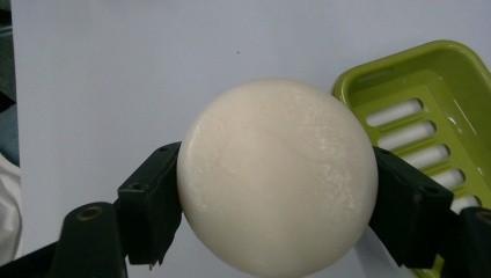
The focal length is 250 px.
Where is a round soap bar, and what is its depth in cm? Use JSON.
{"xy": [277, 165], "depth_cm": 6.3}
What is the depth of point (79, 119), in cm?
18.5
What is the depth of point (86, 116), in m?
0.186
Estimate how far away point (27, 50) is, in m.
0.204
